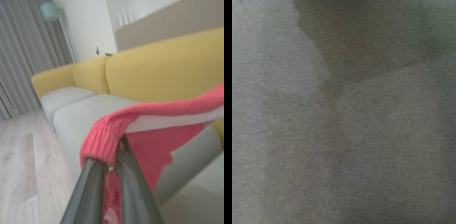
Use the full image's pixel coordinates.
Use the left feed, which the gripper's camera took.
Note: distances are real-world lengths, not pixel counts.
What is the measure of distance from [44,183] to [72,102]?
0.712m

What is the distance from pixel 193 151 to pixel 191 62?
0.386 metres

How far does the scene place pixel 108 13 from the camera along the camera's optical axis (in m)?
1.582

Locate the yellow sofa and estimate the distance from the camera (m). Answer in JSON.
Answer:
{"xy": [184, 62], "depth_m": 0.707}

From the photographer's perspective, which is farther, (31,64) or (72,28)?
(31,64)

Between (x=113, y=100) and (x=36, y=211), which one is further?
(x=113, y=100)

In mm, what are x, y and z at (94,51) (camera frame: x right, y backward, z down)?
(-260, -2250, -876)

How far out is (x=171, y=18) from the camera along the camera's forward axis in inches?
40.71

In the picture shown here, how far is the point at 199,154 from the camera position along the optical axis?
544 mm

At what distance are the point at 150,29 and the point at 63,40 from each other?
8.357ft

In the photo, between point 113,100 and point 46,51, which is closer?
point 113,100

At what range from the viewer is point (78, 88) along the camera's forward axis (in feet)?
6.810

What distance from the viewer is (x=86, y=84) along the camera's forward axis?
201.0 cm

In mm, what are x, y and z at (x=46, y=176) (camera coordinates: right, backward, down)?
(-475, -1067, 465)

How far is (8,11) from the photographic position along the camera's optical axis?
2.675 meters

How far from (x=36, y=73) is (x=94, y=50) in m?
1.544

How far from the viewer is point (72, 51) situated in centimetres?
311.4

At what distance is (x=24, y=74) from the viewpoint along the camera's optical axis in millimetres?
2982
